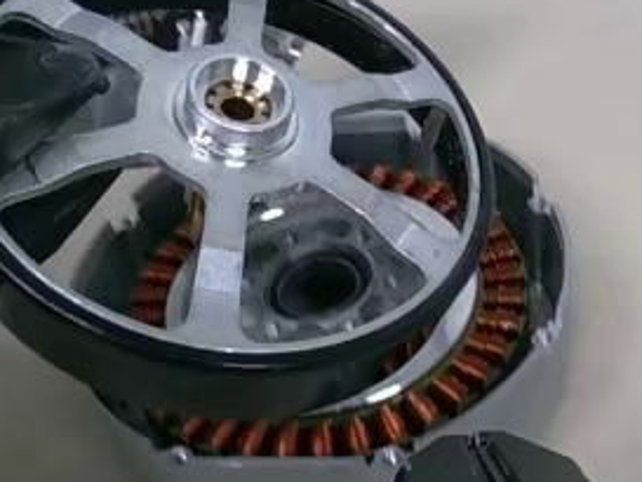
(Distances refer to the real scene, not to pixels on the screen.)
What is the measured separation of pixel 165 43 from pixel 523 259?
0.08 m

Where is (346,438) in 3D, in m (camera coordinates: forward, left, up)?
(0.150, -0.004, -0.033)

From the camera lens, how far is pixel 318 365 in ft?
0.39

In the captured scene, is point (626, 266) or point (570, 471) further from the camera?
point (626, 266)

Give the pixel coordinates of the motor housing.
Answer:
[342, 386]

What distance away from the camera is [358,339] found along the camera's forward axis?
12.3cm

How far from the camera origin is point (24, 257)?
113 millimetres

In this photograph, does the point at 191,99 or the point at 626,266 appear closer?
the point at 191,99

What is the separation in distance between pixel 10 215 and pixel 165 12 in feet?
0.22

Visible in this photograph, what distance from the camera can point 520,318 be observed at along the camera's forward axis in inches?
6.41

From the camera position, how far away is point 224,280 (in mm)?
123

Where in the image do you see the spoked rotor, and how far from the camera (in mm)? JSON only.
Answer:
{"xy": [238, 186], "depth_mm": 133}

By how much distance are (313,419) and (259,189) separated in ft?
0.13

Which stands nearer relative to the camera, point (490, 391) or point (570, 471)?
point (570, 471)

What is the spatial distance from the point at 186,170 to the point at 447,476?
67mm

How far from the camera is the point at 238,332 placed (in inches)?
4.67

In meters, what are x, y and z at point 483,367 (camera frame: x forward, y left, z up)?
(0.157, -0.028, -0.022)

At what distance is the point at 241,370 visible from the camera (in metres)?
0.12

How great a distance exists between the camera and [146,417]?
0.507 ft
